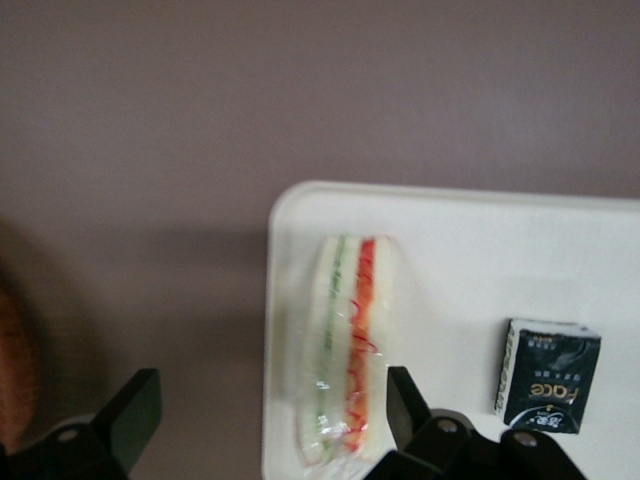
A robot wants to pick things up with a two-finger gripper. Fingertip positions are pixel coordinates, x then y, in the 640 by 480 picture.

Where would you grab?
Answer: [[533, 425], [548, 313]]

